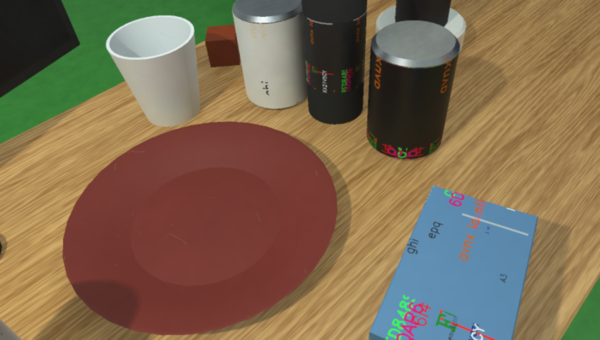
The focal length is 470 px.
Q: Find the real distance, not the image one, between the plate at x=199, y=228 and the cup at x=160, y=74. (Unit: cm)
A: 16
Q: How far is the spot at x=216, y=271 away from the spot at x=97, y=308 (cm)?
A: 9
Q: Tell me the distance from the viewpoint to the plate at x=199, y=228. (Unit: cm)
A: 40
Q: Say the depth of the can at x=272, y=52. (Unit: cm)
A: 47
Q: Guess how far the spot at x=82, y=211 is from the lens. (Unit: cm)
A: 40
